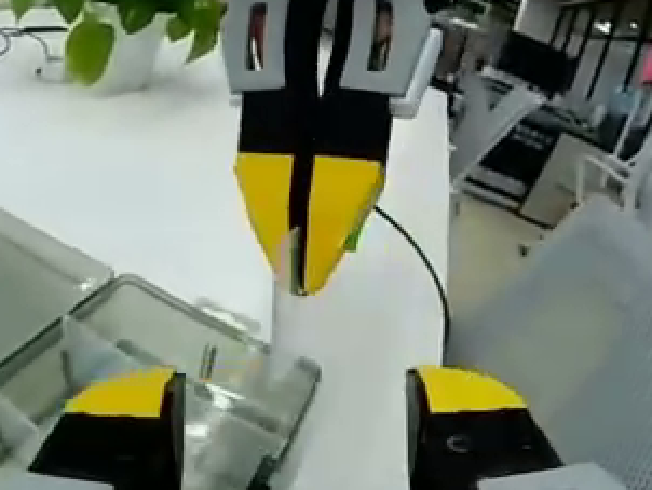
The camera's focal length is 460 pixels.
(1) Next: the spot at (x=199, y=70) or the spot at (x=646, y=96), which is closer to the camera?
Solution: The spot at (x=199, y=70).
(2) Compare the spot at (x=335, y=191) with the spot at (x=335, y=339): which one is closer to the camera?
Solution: The spot at (x=335, y=191).
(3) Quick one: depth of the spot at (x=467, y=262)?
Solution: 2163 mm.
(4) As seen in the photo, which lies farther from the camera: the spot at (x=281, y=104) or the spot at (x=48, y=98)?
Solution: The spot at (x=48, y=98).
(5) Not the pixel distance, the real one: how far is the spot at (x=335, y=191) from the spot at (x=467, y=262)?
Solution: 2141 mm.
